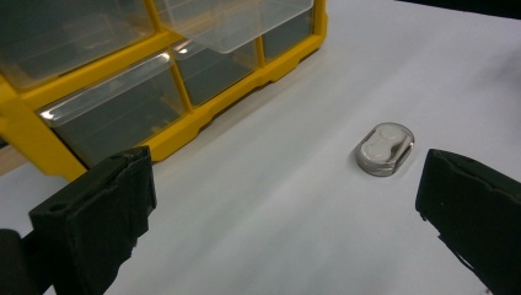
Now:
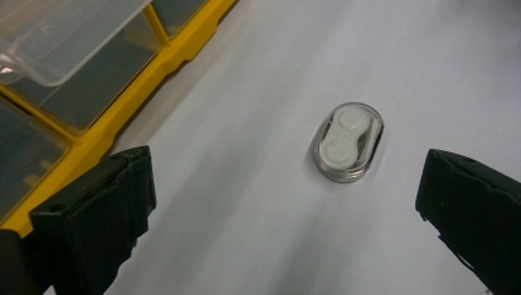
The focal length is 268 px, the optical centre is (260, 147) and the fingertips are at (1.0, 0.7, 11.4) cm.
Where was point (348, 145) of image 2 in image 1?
[384, 148]
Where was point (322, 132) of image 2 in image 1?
[366, 136]
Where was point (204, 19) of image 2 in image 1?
[291, 56]
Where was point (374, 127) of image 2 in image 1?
[406, 141]
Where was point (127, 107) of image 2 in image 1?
[226, 100]
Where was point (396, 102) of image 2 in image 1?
[429, 132]
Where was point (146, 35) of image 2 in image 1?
[250, 58]
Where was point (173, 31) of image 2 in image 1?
[269, 59]
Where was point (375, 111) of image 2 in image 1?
[410, 132]
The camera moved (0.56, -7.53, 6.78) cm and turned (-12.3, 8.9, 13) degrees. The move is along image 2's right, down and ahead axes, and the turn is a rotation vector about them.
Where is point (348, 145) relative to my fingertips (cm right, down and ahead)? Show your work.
Same point in image 1: (384, 148)
Lens distortion: small
Without the rotation = (384, 148) rotated by (12.3, -8.9, -13) degrees = (331, 69)
Shift in y = 69 − 145 = -76 px
Pixels from centre = 69 − 147 = -78 px
Depth = (focal length × move down − pixels from centre × move ahead) ÷ shift = (268 × (-7.53) − (-78) × 6.78) ÷ (-76) = (-2018.04 − (-528.84)) ÷ (-76) = -1489.2 ÷ (-76) = 19.6 cm
Right of the camera = (x − centre x) × depth ÷ focal length = (348 − 260) × 19.6 ÷ 268 = 6.4 cm
Down from the camera = (y − centre y) × depth ÷ focal length = (145 − 147) × 19.6 ÷ 268 = -0.1 cm
From the fingertips = (right, down, depth) − fingertips = (6.4, -0.1, 19.6) − (1.0, 0.7, 11.4) = (5.4, -0.8, 8.2) cm
Is that point where the fingertips would close? no
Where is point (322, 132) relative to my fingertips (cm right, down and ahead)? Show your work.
Same point in image 1: (366, 136)
Lens distortion: small
Without the rotation = (366, 136) rotated by (12.3, -8.9, -13) degrees = (312, 60)
Shift in y = 60 − 132 = -72 px
Pixels from centre = 60 − 147 = -87 px
Depth = (focal length × move down − pixels from centre × move ahead) ÷ shift = (268 × (-7.53) − (-87) × 6.78) ÷ (-72) = (-2018.04 − (-589.86)) ÷ (-72) = -1428.18 ÷ (-72) = 19.8 cm
Right of the camera = (x − centre x) × depth ÷ focal length = (322 − 260) × 19.8 ÷ 268 = 4.6 cm
Down from the camera = (y − centre y) × depth ÷ focal length = (132 − 147) × 19.8 ÷ 268 = -1.1 cm
From the fingertips = (right, down, depth) − fingertips = (4.6, -1.1, 19.8) − (1.0, 0.7, 11.4) = (3.6, -1.8, 8.4) cm
Is that point where the fingertips would close? no
